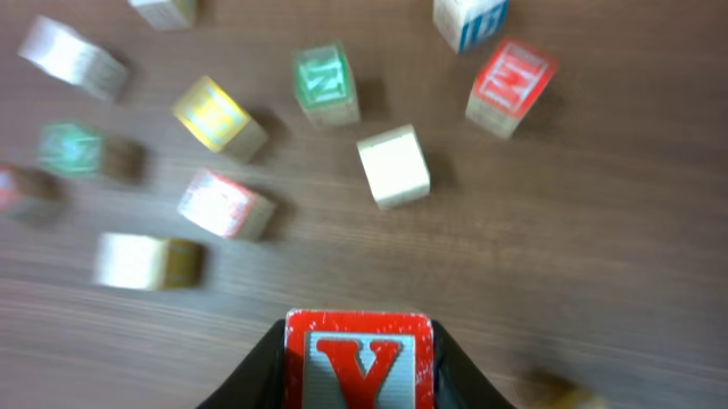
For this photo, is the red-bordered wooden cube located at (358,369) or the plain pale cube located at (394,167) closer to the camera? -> the red-bordered wooden cube
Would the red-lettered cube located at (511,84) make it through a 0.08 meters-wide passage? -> yes
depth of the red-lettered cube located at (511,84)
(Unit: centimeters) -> 19 centimeters
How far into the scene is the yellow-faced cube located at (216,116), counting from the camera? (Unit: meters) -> 0.22 meters
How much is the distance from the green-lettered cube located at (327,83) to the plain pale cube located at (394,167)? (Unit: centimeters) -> 6 centimeters
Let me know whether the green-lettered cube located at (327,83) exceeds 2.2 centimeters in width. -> yes
